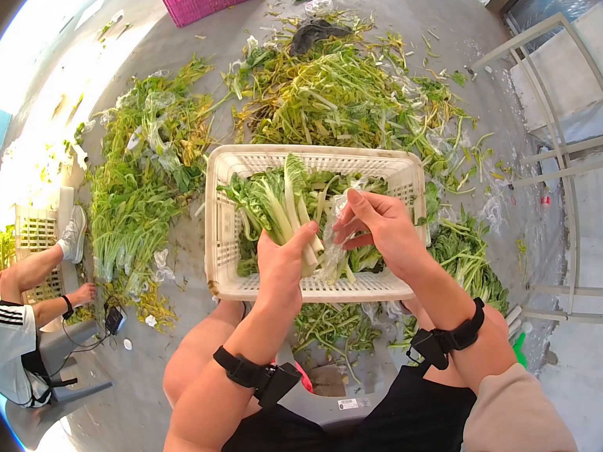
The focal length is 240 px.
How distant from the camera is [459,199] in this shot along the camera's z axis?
850mm

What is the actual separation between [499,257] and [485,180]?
373 mm

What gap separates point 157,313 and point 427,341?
96.7 centimetres

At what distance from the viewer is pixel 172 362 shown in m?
0.311

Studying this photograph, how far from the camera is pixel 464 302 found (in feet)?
0.803

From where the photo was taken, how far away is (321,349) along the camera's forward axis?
81.1 centimetres

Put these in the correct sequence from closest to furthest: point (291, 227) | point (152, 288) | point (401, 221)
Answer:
point (401, 221) < point (291, 227) < point (152, 288)

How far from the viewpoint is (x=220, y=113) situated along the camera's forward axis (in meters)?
0.850

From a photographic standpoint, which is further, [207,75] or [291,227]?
[207,75]

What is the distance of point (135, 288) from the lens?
780 mm

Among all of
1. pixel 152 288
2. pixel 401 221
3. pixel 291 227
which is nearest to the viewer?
pixel 401 221

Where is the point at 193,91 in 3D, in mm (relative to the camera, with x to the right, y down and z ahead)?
(-472, -575, 838)

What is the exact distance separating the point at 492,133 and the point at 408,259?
1171mm

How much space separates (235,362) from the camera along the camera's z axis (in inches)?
9.75

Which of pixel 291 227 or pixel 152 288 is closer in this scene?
pixel 291 227

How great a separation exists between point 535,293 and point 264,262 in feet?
4.919

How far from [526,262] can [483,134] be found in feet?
2.356

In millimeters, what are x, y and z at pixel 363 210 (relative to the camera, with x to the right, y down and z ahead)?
(76, -19, 288)

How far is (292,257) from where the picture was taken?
0.982 feet

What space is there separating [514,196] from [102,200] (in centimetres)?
186.6

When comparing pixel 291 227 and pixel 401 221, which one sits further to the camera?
pixel 291 227

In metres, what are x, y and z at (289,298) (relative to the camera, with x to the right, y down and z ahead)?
(-0.016, 0.089, 0.286)

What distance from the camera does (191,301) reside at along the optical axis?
82.6cm
